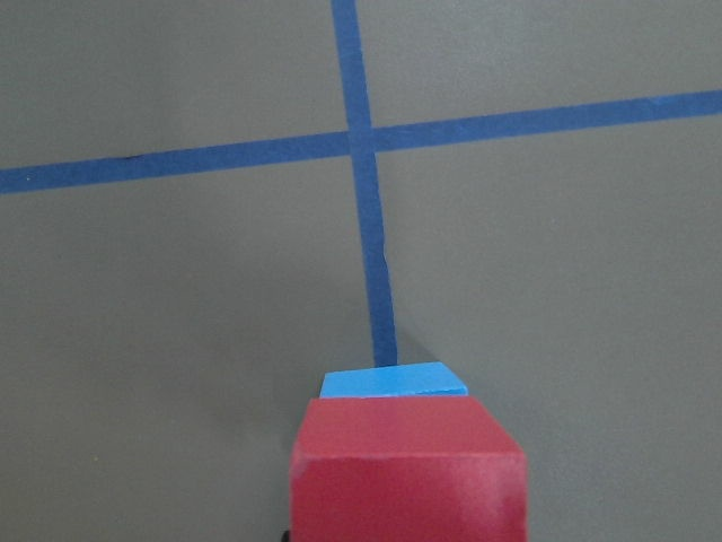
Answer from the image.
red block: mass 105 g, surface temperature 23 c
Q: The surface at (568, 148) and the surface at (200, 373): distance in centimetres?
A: Roughly 17.7 cm in a straight line.
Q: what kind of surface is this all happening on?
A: it's a plain grey surface with strips of blue tape crossing on it.
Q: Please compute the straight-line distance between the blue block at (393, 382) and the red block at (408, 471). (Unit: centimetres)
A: Straight line: 8.0 cm.
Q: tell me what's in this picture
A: a red block sits close to the camera in front of a light blue piece, over a grey surface marked with a cross of blue tape.
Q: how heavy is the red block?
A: the red block is 105 g.
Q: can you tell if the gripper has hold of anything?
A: the gripper itself can't really be made out, but there's a red block right up close to the camera at the bottom, so it may be holding that.
